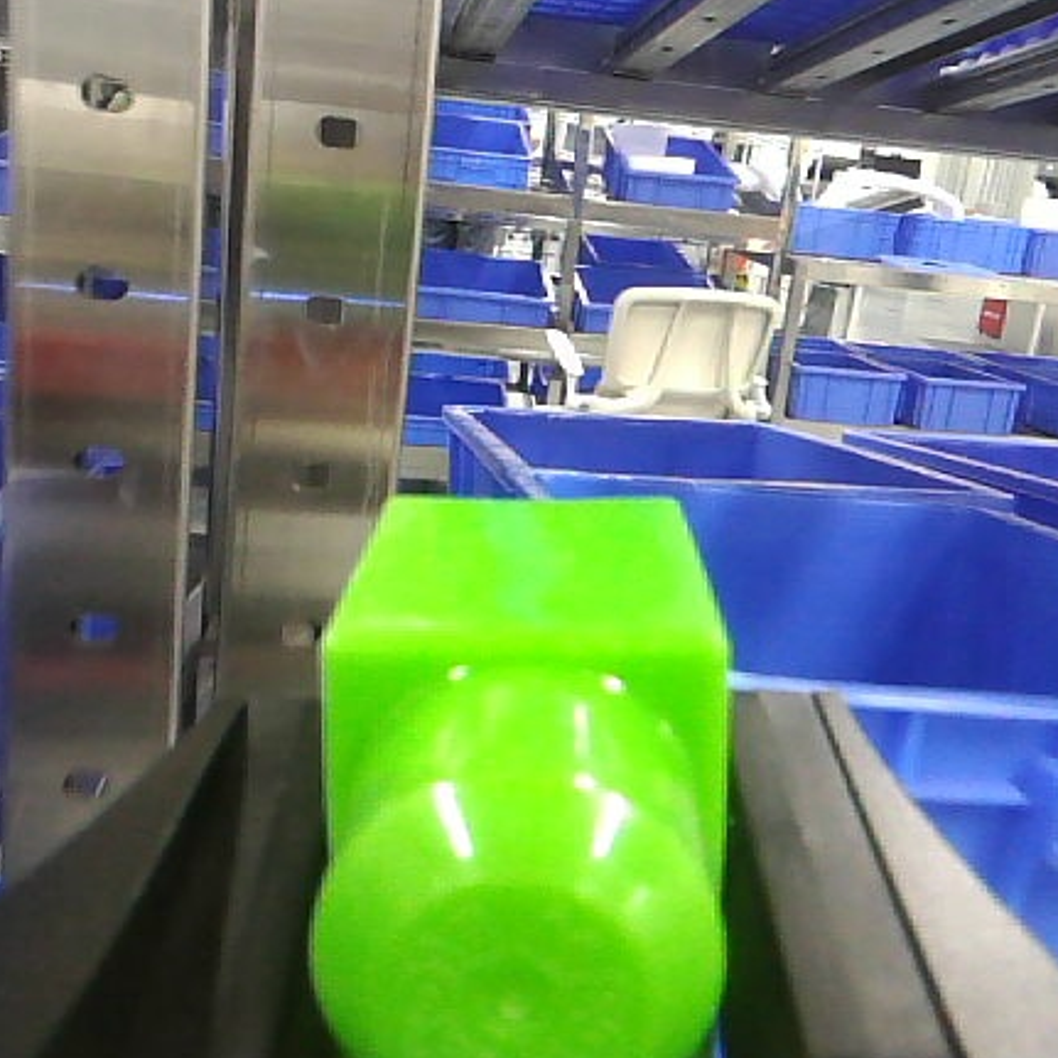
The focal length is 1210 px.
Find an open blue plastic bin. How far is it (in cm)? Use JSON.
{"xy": [1027, 607], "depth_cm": 71.7}
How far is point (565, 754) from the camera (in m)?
0.09
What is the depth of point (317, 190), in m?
0.32
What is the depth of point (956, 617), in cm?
77.3
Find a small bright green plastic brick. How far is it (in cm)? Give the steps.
Pixel: (524, 730)
Edge pixels: (325, 785), (727, 785)
Size in pixels = 727 − 325 = 402 px
Actual size ≈ 3.1 cm
Distance = focal length × actual size / size in pixels = 1210 × 3.1 / 402 = 9.3 cm
